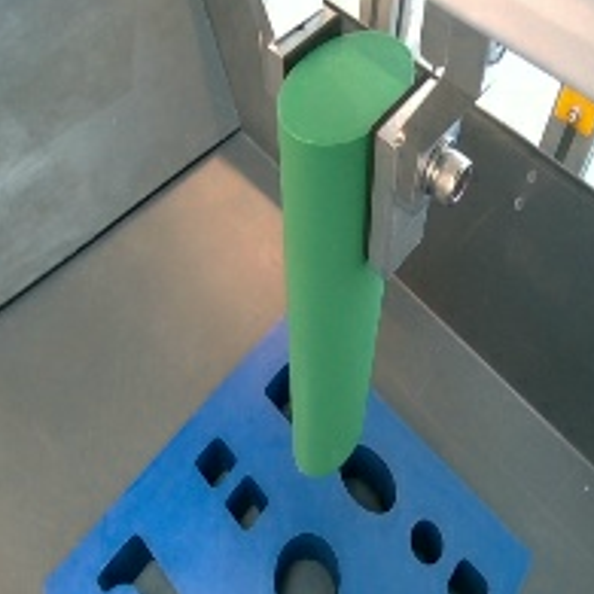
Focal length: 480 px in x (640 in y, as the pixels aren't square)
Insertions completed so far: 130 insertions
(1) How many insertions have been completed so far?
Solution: 130 insertions
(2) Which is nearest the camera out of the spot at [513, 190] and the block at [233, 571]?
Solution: the block at [233, 571]
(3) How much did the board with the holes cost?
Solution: Can't tell from the photo
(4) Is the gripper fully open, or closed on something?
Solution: Closed on something
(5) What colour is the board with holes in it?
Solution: Blue
